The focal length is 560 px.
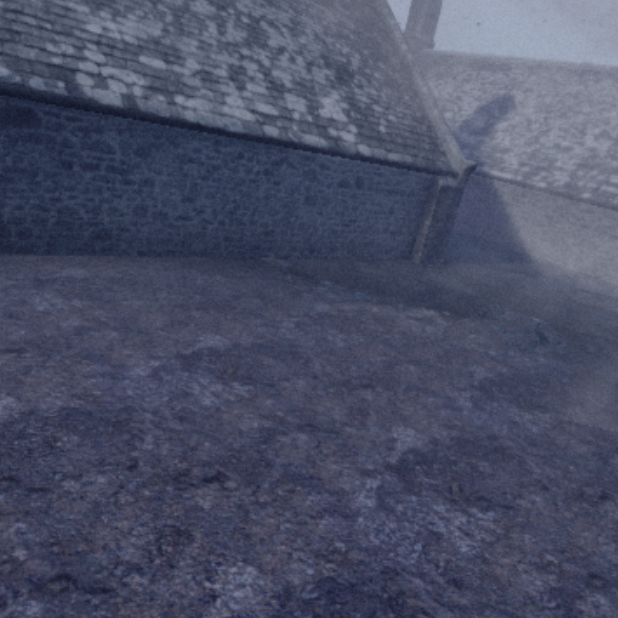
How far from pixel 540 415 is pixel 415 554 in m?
4.43

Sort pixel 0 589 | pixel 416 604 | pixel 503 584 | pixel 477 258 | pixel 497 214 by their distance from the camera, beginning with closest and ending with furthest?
pixel 0 589 → pixel 416 604 → pixel 503 584 → pixel 477 258 → pixel 497 214

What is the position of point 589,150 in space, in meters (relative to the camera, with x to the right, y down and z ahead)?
(12.35, -6.95, 24.56)

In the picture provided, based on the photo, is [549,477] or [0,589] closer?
[0,589]

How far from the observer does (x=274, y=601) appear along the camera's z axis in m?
4.18

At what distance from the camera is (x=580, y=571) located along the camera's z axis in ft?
17.2

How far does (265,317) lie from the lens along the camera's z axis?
393 inches

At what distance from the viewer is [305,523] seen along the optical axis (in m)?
5.09

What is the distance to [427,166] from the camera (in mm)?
16320

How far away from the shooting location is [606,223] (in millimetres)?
22378

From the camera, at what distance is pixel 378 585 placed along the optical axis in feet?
14.9

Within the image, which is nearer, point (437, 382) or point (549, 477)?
point (549, 477)

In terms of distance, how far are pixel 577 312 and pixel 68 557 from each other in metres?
15.2

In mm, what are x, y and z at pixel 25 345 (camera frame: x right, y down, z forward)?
(-3614, 474, 7148)

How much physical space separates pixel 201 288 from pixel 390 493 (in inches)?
245

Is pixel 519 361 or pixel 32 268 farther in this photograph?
pixel 519 361

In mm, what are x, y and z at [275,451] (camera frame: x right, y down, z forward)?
(-359, 1573, 6078)

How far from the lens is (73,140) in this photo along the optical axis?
10.2 m

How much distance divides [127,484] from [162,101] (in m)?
8.28

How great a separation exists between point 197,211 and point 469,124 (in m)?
21.3

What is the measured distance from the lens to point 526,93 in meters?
29.2

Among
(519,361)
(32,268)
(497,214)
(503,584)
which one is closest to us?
(503,584)

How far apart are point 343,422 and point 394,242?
10.7 meters
